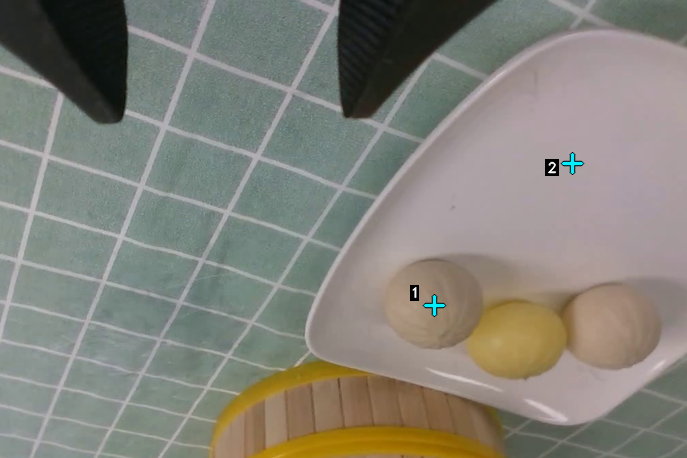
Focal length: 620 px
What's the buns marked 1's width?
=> 0.051 meters
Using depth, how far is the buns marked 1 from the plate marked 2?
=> 0.097 meters
